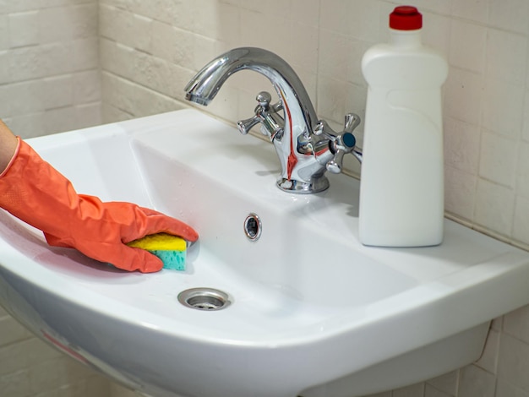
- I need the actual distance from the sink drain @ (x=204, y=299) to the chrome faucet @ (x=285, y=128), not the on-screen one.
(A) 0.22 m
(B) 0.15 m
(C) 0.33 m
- A
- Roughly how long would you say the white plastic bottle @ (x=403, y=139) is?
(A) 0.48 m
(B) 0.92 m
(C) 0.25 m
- C
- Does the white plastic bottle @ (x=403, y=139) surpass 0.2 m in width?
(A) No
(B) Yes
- A
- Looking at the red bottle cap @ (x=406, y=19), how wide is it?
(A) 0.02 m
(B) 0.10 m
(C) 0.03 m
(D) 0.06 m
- C
